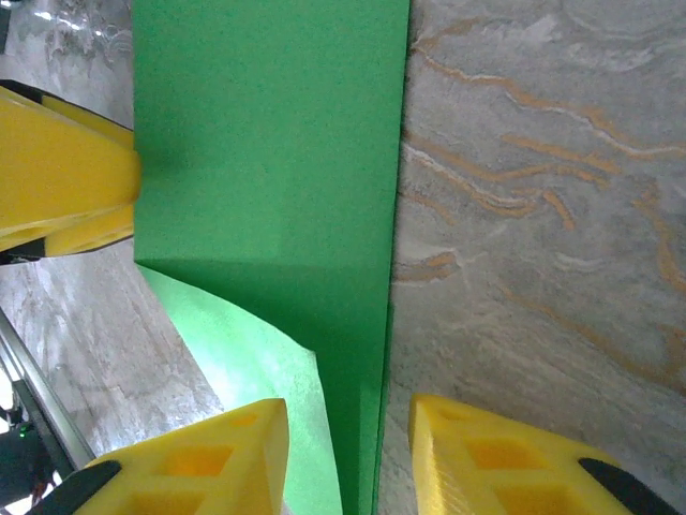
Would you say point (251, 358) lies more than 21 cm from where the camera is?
no
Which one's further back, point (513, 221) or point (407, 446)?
point (407, 446)
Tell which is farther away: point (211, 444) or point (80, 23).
point (80, 23)
